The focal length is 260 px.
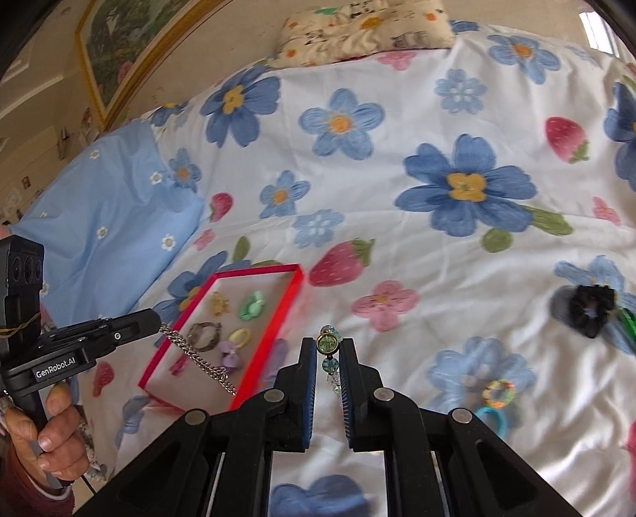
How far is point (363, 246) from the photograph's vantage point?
0.43 meters

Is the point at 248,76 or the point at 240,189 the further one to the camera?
the point at 240,189

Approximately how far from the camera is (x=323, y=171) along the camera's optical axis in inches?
22.68

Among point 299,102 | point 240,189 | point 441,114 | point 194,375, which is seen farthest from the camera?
point 240,189

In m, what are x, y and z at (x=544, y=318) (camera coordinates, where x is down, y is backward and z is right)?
(0.059, -0.196, 0.247)

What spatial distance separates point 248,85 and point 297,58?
0.14 metres

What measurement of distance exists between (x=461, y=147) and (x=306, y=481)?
58.4 centimetres

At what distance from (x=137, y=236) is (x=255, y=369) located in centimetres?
62.8

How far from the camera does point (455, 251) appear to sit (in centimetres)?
33.1

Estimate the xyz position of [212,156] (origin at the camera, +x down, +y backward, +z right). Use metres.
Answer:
(-0.306, -0.677, -0.311)

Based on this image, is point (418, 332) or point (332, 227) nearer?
point (418, 332)

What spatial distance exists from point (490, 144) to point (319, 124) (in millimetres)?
368

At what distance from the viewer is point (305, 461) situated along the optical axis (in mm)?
174

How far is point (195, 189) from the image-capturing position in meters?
0.79

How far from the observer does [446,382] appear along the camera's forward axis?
0.20 m

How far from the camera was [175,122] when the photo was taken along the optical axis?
0.71m

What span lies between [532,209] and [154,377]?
70.5 cm

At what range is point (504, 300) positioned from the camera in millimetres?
238

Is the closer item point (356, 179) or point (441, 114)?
point (441, 114)

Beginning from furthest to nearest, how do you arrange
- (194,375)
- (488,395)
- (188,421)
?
1. (194,375)
2. (488,395)
3. (188,421)

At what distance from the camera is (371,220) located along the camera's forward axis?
46.8 cm

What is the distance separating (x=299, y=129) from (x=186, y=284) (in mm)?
452

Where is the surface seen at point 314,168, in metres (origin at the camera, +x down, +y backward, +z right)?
(-0.211, -0.582, -0.010)
